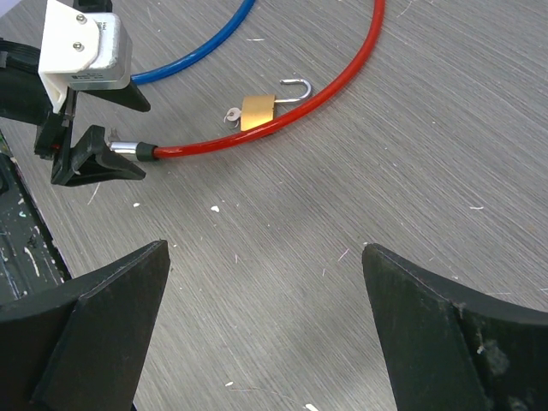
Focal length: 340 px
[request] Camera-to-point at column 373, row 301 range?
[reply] 13.5 centimetres
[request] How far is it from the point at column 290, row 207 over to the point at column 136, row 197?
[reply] 19.7 centimetres
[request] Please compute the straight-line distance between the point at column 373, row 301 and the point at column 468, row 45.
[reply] 37.9 centimetres
